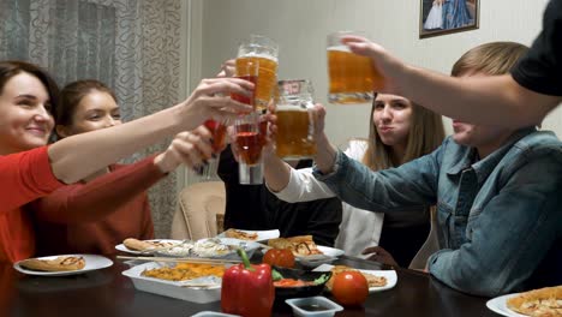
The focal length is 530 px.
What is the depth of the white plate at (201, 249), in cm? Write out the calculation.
Edge pixels: (156, 250), (253, 253)
Physical size ≈ 28.8 cm
Apparent size = √((253 - 156)² + (253 - 250)²) = 97 px
Depth = focal length · physical size / apparent size = 530 · 28.8 / 97 = 157.4 cm
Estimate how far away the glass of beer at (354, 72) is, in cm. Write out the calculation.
Edge pixels: (352, 32), (352, 103)
Physical size ≈ 15.9 cm
Apparent size = 103 - 32 = 71 px
Depth = focal length · physical size / apparent size = 530 · 15.9 / 71 = 118.7 cm
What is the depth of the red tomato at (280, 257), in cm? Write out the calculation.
Edge pixels: (263, 256), (295, 259)
Physical size ≈ 8.4 cm
Apparent size = √((295 - 263)² + (259 - 256)²) = 32 px
Depth = focal length · physical size / apparent size = 530 · 8.4 / 32 = 139.1 cm
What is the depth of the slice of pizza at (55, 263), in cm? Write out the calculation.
Edge pixels: (19, 266), (85, 261)
Physical size ≈ 17.0 cm
Apparent size = √((85 - 19)² + (266 - 261)²) = 66 px
Depth = focal length · physical size / apparent size = 530 · 17.0 / 66 = 136.5 cm
